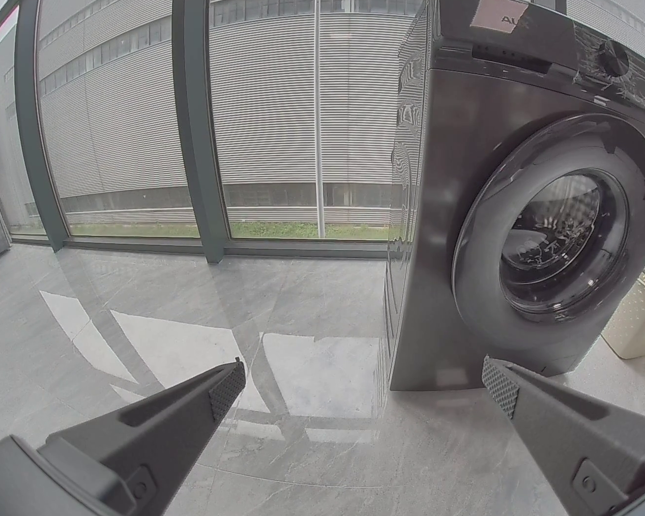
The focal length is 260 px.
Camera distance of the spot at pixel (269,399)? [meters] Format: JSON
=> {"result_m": 0.640}
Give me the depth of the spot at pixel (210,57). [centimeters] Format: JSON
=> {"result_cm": 87.0}
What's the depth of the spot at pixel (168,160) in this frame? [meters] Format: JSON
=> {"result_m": 1.133}
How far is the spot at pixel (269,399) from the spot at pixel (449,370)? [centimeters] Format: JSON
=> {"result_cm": 46.5}
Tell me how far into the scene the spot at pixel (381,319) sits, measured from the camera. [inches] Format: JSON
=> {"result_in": 34.1}
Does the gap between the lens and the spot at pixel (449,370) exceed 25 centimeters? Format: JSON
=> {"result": true}
